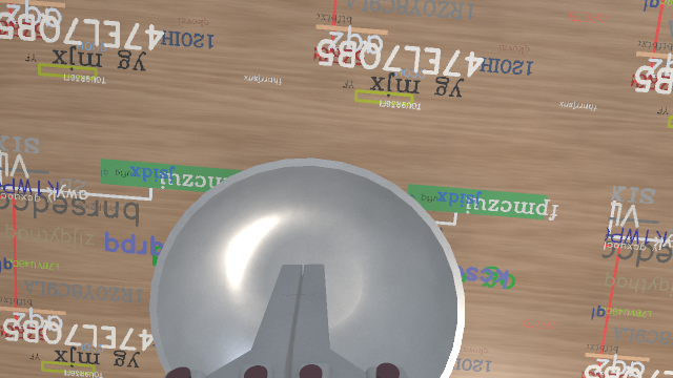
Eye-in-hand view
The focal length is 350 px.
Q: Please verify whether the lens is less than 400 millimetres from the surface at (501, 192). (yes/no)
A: Yes
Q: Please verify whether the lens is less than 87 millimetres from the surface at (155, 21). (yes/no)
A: No
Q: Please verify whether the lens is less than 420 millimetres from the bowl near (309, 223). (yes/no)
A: Yes
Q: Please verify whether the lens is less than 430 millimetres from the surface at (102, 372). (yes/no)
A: Yes
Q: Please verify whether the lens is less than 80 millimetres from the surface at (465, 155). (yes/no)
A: No
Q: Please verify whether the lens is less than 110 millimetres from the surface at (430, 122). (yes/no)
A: No
